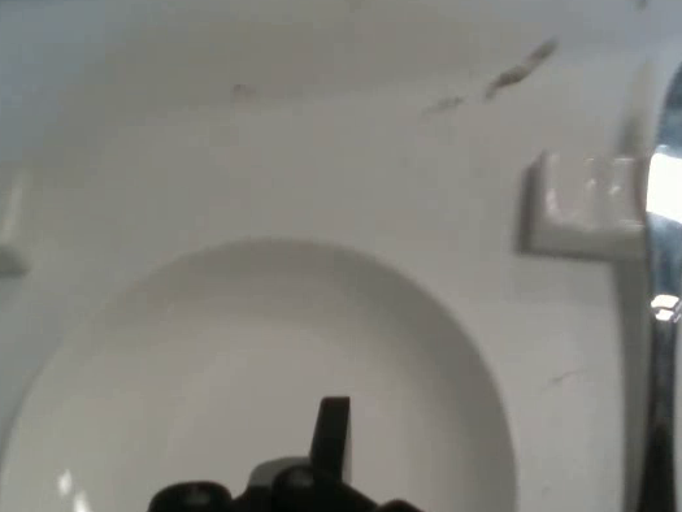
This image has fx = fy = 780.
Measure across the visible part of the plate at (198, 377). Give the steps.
Real span ≈ 17.6 cm
Edge pixels: (8, 446), (491, 376)
Apparent span = √((491 − 8)² + (446 − 376)²) = 488 px
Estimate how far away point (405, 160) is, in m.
0.359
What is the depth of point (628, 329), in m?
0.336
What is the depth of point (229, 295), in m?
0.317
